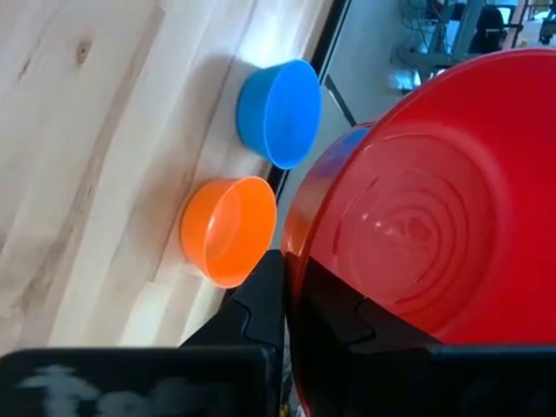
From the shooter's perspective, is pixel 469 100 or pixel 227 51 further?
pixel 227 51

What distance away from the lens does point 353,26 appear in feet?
8.498

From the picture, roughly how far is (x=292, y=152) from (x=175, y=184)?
15.7 cm

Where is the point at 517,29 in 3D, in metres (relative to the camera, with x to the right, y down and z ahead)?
(1.790, -1.342, 2.895)

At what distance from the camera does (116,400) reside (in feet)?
0.111

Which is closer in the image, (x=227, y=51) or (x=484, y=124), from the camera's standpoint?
(x=484, y=124)

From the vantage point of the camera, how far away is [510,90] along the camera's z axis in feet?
0.367

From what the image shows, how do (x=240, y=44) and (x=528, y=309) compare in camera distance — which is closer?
(x=528, y=309)

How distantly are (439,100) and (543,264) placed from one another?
7.5 centimetres

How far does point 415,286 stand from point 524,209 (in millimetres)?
47

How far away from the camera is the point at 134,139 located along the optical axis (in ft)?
1.005

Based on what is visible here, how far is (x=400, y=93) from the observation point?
374.9 centimetres

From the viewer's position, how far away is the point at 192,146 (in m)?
0.365

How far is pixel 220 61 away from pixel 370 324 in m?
0.351

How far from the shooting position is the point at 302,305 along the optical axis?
8.5cm

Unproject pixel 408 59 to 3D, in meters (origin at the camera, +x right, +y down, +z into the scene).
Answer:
(1.149, -1.317, 3.383)

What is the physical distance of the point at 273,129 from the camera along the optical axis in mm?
454
